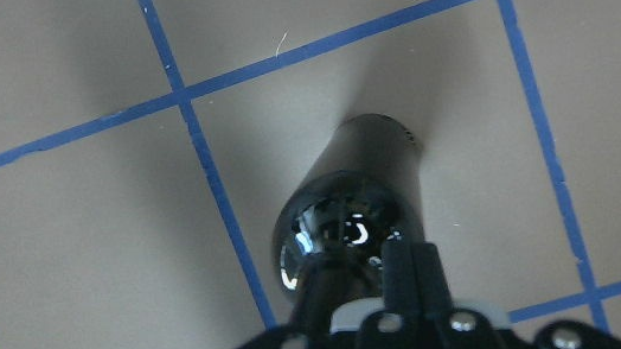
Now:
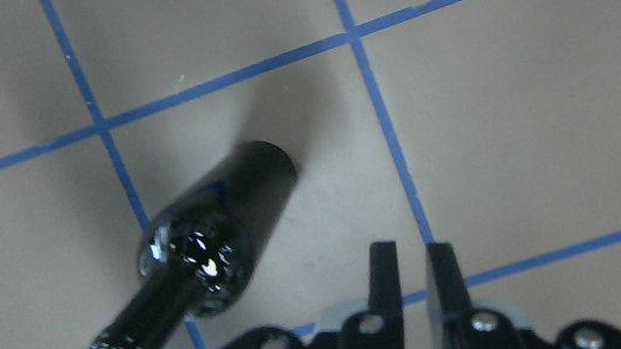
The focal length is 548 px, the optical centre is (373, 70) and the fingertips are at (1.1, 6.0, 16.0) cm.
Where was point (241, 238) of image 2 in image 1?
[409, 219]
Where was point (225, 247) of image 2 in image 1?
[393, 232]
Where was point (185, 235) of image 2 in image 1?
[340, 218]
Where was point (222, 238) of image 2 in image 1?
[386, 219]
